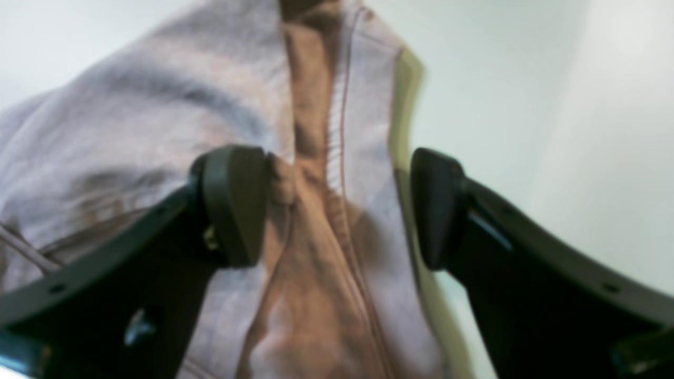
Does this frame include the shirt? (Y/N)
Answer: Y
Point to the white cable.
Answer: not in frame
Let me know the depth of the spot at pixel (x=33, y=177).
Answer: around 11 cm
distance camera the spot at pixel (x=568, y=33)
Answer: around 11 cm
